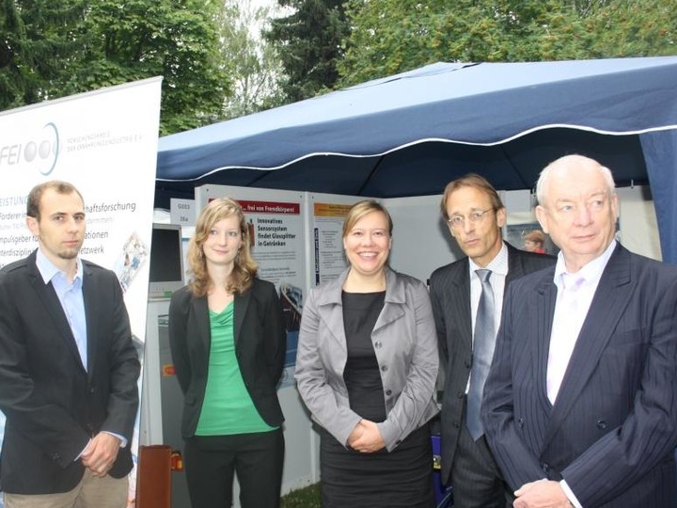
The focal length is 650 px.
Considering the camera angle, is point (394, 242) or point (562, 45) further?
point (562, 45)

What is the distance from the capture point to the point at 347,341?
99.8 inches

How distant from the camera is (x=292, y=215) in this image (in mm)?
4484

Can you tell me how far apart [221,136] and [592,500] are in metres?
2.54

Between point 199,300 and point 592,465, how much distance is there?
1722 millimetres

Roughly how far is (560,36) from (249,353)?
1160cm

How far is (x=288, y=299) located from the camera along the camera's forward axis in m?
4.42

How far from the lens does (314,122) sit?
3.03m

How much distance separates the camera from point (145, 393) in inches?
139

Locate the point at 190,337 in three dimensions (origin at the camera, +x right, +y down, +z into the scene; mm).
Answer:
(-644, 361, 2794)

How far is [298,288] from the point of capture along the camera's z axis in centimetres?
454

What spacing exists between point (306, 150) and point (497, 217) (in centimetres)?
101

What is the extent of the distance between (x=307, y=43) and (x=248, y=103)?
4058 mm

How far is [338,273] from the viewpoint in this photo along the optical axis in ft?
16.1

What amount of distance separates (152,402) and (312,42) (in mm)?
17247

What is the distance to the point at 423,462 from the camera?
2577 mm

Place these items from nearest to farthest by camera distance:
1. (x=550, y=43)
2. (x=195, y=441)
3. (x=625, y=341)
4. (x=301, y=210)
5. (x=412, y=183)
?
(x=625, y=341) < (x=195, y=441) < (x=301, y=210) < (x=412, y=183) < (x=550, y=43)

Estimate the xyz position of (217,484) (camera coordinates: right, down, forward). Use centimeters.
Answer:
(-51, 97, 271)

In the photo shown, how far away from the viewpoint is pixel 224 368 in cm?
279

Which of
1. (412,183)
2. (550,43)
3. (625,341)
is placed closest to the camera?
(625,341)

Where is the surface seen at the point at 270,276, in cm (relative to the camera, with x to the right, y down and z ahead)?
(-46, 15, 432)

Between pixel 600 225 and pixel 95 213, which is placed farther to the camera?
pixel 95 213

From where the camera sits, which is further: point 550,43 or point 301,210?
point 550,43
